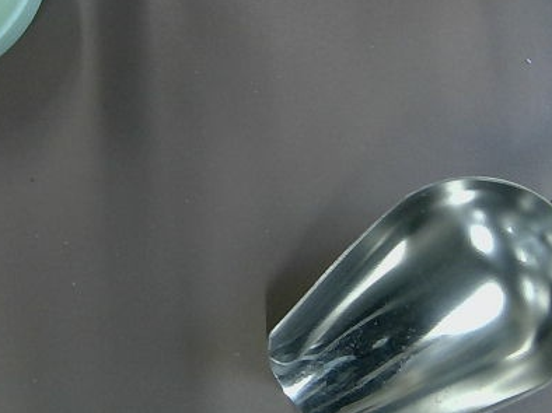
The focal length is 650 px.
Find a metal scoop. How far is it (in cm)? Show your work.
Pixel: (440, 312)
Edge pixels: (458, 177), (550, 380)
Size in the image = sqrt((550 - 458)^2 + (380 - 177)^2) = 223 px
Actual size ≈ 9.6 cm
Depth = focal length * actual size / size in the image = 650 * 9.6 / 223 = 28.0 cm
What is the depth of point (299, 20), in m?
0.329
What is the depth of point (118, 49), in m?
0.329
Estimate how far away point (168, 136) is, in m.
0.324
